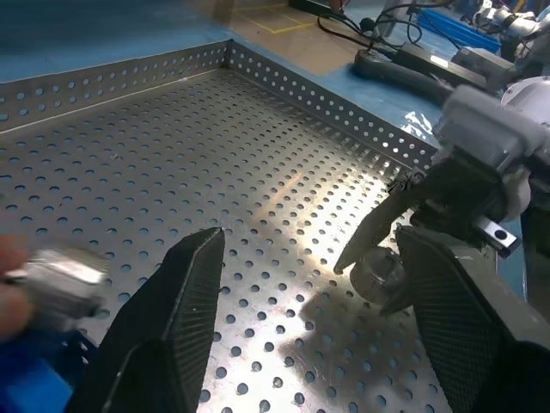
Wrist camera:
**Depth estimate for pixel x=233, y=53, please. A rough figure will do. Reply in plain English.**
In camera coordinates, pixel x=233, y=53 has a depth of 0.49 m.

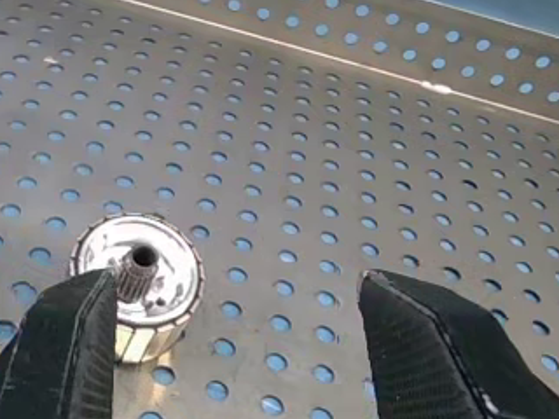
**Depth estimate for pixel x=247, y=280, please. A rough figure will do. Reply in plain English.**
In camera coordinates, pixel x=247, y=280 has a depth of 0.22 m.

